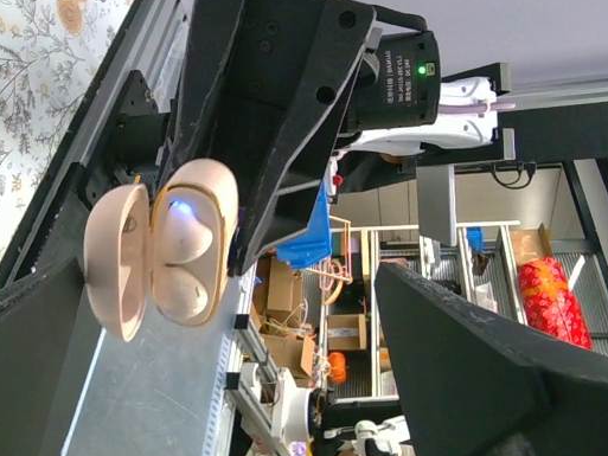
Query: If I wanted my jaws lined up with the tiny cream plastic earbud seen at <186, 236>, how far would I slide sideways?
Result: Left: 0.01 metres.
